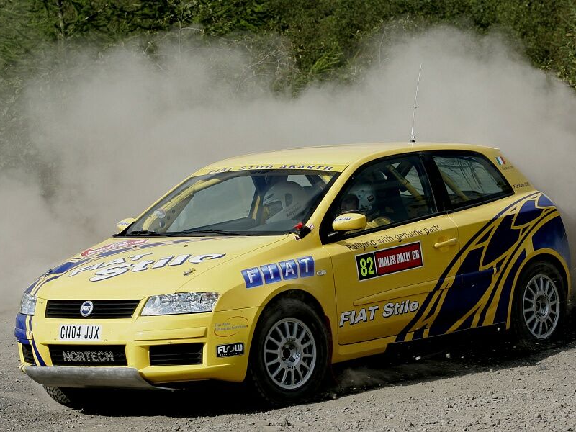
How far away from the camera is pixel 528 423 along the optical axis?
11800mm

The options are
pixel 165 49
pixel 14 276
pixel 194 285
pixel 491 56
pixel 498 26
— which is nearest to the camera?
pixel 194 285

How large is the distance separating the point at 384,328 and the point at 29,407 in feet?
7.79

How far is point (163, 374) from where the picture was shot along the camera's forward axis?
1277 centimetres

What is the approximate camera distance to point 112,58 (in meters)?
39.4

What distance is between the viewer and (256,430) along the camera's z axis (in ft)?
39.3

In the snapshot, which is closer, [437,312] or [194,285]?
[194,285]

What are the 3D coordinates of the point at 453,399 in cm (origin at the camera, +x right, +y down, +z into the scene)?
(98, 108, 1318)

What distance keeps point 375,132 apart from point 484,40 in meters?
5.82

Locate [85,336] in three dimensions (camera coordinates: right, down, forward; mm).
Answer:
(-1185, 705, 13052)

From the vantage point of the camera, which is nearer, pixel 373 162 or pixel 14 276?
pixel 373 162

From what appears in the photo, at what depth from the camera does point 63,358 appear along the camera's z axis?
43.7ft

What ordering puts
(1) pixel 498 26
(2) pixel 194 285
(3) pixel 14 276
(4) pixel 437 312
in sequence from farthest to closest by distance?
(1) pixel 498 26 → (3) pixel 14 276 → (4) pixel 437 312 → (2) pixel 194 285

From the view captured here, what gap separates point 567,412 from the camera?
12.2 meters

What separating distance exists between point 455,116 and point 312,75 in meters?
17.9

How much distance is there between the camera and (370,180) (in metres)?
15.3

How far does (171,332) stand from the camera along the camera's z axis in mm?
12678

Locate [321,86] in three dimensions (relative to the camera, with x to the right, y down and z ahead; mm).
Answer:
(655, -2544, 43721)

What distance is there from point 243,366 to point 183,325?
0.48 m

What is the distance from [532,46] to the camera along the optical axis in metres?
73.3

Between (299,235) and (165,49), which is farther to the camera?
(165,49)

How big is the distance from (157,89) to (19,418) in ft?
76.2

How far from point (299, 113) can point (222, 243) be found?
21038 millimetres
